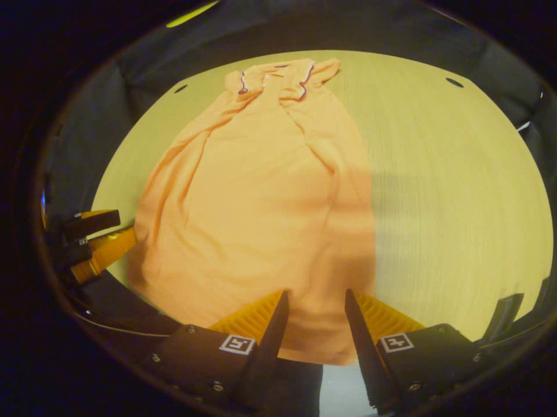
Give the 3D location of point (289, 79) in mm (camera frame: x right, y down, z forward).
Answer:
(3, -278, 273)

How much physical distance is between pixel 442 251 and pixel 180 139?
0.365 meters

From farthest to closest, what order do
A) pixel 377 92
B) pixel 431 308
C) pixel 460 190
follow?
pixel 377 92 > pixel 460 190 > pixel 431 308

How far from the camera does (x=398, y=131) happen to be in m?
0.177

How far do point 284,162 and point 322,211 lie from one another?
0.075 meters

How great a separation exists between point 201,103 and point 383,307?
19.54 inches

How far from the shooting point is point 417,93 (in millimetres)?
198

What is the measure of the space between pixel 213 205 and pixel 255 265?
0.088 meters

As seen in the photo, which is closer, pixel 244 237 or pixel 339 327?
pixel 339 327

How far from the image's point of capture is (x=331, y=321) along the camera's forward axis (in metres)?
0.128

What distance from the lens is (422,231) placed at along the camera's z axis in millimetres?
133

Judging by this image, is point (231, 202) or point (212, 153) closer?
point (231, 202)

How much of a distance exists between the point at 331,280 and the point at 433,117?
0.954 ft

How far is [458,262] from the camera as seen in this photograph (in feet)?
0.353

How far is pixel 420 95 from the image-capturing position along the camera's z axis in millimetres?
195

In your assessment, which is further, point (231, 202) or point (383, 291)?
point (231, 202)

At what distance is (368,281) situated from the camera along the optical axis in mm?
134

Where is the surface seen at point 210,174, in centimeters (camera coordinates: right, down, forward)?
(-8.6, -4.8, 21.5)

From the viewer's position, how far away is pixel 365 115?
20.0cm

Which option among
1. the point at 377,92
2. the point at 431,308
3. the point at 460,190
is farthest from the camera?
the point at 377,92

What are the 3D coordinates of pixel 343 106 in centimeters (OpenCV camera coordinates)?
(8.3, -16.6, 21.5)

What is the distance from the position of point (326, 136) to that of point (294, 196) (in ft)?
0.298

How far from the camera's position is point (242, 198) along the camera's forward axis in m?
0.192
